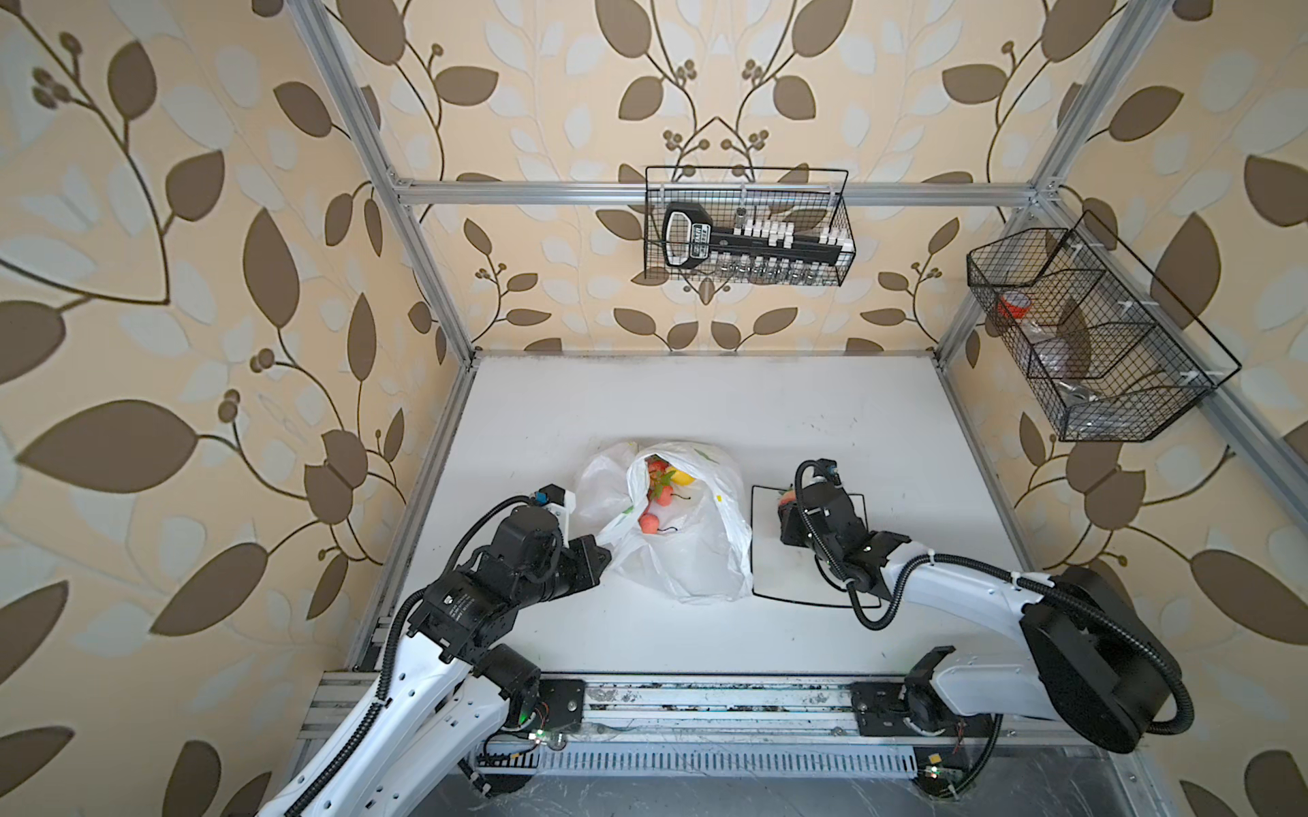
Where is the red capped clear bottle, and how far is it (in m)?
(1014, 303), 0.893 m
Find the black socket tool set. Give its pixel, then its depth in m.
(749, 248), 0.859 m
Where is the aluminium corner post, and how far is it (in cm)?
(1129, 41), 73.9 cm
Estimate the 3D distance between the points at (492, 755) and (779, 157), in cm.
107.9
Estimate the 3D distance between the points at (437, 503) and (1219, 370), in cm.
123.2
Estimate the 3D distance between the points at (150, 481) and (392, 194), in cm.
62.1
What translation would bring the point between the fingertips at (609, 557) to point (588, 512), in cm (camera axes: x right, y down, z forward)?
-4.5, -5.0, 8.2
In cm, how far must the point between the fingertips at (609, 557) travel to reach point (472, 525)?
20.0
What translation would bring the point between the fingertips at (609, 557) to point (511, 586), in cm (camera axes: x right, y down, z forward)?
-7.9, -3.1, -20.3
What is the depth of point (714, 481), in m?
0.761
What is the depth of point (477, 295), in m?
1.146
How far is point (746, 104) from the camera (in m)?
0.838
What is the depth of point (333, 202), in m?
0.803
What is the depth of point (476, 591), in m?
0.520
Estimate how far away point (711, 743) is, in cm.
72.7
